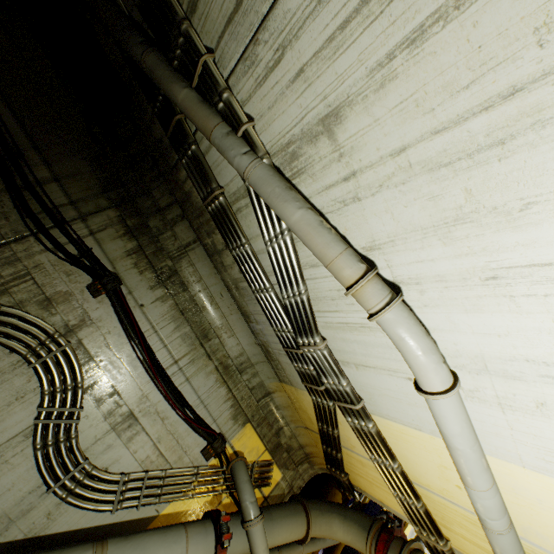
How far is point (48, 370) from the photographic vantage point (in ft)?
11.1

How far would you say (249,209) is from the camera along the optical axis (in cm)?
298

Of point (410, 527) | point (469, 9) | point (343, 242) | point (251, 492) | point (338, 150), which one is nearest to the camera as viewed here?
point (469, 9)

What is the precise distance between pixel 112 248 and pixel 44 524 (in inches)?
135

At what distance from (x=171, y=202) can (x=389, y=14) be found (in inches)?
141

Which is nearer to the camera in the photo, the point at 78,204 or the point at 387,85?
the point at 387,85

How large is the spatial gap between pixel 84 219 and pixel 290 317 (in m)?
3.13

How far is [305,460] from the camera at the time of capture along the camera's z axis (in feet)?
17.7

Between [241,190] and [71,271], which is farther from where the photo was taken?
[71,271]

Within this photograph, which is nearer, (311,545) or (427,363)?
(427,363)

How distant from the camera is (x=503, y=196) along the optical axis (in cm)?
142

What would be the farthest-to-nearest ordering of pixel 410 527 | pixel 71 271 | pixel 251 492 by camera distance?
pixel 410 527, pixel 251 492, pixel 71 271

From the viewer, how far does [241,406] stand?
482cm

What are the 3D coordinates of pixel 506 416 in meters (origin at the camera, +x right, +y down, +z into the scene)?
(1.70, 1.03, 2.04)

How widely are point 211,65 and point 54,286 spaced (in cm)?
323

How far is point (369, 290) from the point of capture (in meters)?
2.04

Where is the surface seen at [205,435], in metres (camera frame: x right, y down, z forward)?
(-1.12, 2.49, 4.35)

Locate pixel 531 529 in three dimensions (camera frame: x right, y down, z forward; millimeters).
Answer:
(2232, 2210, 2426)

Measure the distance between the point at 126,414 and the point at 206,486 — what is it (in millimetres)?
1703

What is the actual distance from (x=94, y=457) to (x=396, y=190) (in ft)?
15.2

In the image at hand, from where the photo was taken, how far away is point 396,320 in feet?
6.56

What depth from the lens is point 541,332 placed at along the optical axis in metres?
1.61

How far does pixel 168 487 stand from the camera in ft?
13.1
